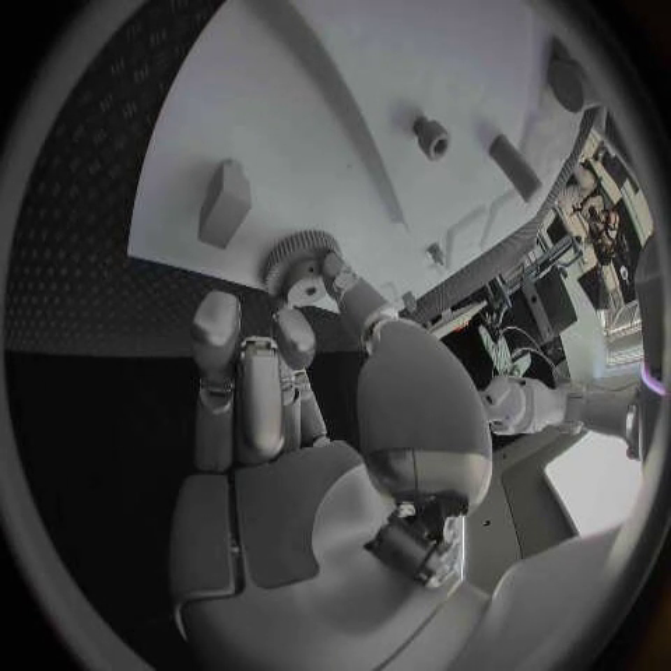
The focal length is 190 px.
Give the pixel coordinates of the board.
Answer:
[280,98]

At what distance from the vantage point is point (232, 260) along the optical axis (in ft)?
0.35

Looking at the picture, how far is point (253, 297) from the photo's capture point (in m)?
0.15

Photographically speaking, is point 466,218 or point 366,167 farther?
point 466,218

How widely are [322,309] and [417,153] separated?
17.4 cm

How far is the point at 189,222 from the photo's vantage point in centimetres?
7.3

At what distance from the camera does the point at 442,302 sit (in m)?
0.49

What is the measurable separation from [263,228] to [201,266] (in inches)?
1.72

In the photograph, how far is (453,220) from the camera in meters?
0.15

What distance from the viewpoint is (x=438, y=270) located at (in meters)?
0.24

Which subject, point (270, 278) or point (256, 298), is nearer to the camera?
point (270, 278)

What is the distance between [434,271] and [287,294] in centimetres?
23.5

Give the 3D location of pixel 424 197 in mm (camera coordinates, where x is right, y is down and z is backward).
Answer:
(62, -73, -103)

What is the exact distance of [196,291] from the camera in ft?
0.39

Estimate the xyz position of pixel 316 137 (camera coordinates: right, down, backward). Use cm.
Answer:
(-0.6, -7.0, -6.6)

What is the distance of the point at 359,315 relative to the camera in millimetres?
91

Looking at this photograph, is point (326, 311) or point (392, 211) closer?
point (392, 211)

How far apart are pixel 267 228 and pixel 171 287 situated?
78 millimetres
